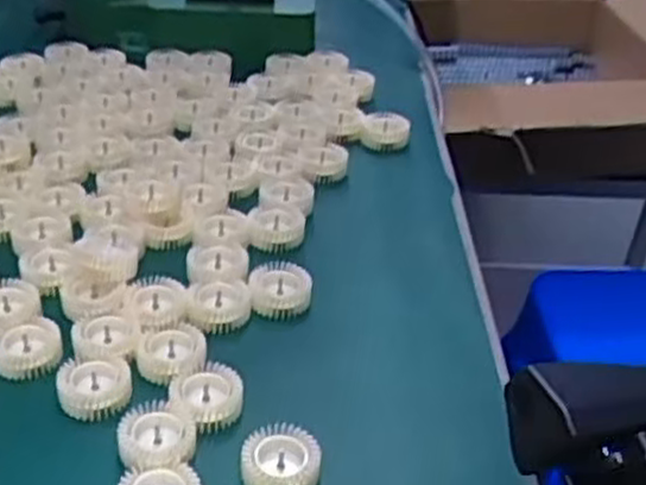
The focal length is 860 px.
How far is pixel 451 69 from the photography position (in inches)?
47.72

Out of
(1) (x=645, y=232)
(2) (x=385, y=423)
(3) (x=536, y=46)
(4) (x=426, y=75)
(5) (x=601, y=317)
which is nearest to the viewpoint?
(2) (x=385, y=423)

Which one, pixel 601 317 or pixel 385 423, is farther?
pixel 601 317

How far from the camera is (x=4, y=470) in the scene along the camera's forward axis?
0.34 m

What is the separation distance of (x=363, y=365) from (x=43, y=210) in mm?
197

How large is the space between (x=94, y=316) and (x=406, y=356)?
0.15 meters

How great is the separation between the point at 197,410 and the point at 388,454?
0.08 meters

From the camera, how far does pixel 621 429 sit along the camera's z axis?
0.862 ft

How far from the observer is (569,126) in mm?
857

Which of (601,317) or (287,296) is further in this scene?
(601,317)

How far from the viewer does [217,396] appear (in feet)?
1.22

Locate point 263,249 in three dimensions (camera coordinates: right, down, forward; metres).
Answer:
(-0.033, 0.004, 0.467)

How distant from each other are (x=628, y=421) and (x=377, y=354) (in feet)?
0.51

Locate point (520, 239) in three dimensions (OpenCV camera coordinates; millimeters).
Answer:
(351, -4, 1555)

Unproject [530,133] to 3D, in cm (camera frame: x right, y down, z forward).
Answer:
(19.7, -10.3, 84.0)

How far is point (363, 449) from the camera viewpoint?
358 mm

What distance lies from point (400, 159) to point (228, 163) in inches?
4.63

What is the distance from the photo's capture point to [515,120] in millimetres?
842

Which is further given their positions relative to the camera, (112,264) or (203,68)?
(203,68)

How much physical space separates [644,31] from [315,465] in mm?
1115

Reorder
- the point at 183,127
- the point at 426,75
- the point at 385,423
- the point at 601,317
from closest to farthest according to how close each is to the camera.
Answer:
the point at 385,423 → the point at 183,127 → the point at 426,75 → the point at 601,317

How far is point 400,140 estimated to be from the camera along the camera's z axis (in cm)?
57.4

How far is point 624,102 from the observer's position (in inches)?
34.57
